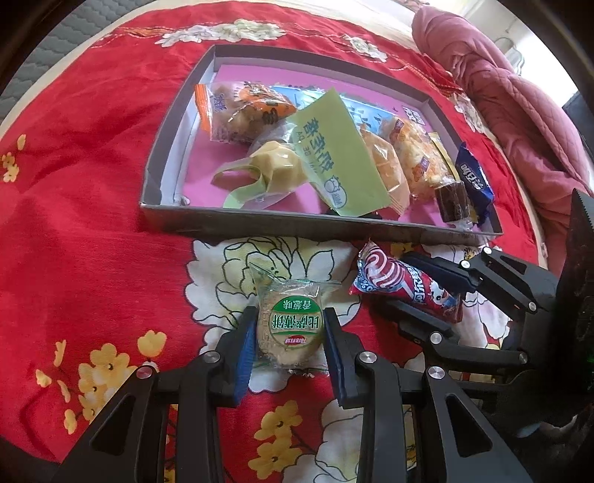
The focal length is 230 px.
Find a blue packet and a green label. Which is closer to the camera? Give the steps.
Blue packet: pixel (481, 195), depth ≈ 14.6 cm
Green label: pixel (296, 321), depth ≈ 10.1 cm
Comparison: 10.1 < 14.6
Answer: green label
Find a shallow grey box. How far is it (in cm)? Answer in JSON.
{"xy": [172, 139], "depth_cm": 12.3}
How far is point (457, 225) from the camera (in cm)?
14.2
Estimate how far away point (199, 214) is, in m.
0.100
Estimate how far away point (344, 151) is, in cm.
11.6
